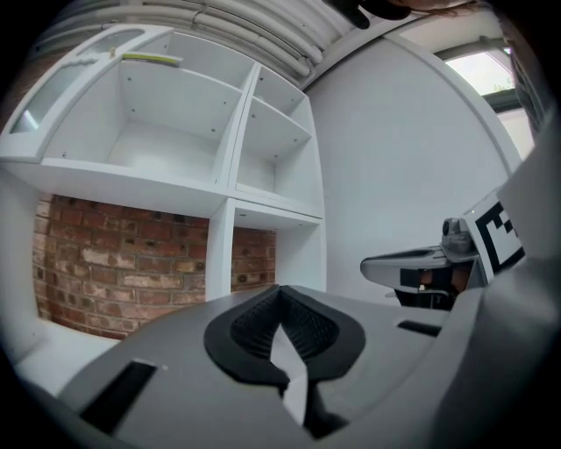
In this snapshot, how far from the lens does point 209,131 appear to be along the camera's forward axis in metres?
0.412

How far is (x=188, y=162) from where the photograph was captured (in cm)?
36.4

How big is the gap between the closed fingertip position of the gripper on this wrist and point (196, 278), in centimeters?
43.7

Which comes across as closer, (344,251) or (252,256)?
(252,256)

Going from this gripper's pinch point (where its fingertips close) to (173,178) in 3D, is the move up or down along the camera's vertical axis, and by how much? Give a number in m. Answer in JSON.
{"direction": "up", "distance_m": 0.141}

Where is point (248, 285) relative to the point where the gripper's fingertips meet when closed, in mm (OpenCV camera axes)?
(-141, 203, 402)

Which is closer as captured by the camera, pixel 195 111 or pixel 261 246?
pixel 195 111

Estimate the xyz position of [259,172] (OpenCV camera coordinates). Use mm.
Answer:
(-99, -235, 579)

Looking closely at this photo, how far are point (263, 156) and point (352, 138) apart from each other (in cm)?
64.2

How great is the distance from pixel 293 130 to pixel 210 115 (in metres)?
0.309

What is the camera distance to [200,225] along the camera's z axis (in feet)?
1.416

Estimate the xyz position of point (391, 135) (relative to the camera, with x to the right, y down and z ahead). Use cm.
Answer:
(62.8, -50.1, 53.7)

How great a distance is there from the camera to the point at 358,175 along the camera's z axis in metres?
0.706

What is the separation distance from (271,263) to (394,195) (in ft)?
2.288

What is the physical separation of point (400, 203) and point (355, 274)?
43.7 centimetres

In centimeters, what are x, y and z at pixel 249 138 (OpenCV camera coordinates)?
(-12.9, -35.3, 48.4)

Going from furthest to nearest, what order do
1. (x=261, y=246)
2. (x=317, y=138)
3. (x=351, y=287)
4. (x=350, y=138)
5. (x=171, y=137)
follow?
(x=317, y=138), (x=350, y=138), (x=351, y=287), (x=261, y=246), (x=171, y=137)

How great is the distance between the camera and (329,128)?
0.905 m

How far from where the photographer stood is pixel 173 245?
14.43 inches

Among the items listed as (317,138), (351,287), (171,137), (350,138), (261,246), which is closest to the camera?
(171,137)

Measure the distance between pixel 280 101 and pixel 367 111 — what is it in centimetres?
60.7

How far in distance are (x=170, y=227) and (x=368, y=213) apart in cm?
89.0

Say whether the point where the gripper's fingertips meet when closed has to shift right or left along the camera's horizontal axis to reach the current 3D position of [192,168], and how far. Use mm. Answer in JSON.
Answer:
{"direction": "left", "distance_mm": 297}

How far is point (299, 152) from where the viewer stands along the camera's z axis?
0.550 meters

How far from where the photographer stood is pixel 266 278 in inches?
22.51

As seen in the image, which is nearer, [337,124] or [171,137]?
[171,137]

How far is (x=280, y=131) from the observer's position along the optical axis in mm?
456
